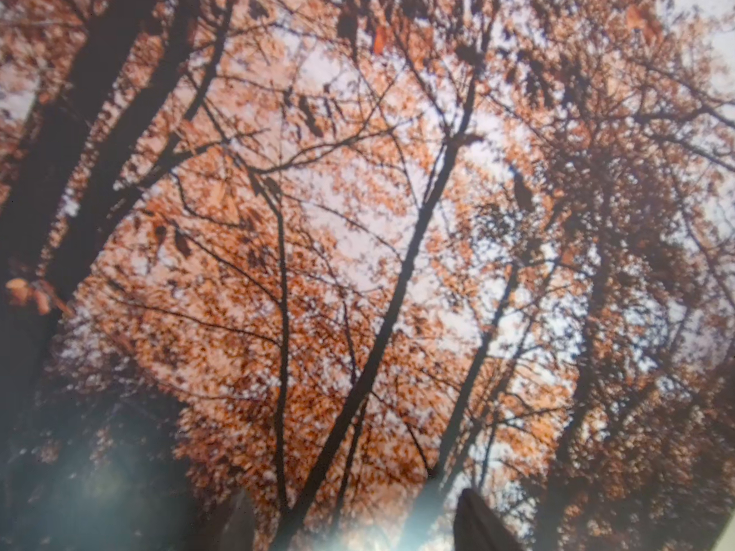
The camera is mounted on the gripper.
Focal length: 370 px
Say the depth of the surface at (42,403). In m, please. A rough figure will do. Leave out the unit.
0.08
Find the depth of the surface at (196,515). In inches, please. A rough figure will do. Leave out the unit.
4
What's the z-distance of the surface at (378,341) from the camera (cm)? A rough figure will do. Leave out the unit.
10
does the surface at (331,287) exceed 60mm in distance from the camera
Yes
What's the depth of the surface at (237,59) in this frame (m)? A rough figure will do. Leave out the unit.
0.09
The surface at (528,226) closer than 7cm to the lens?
No
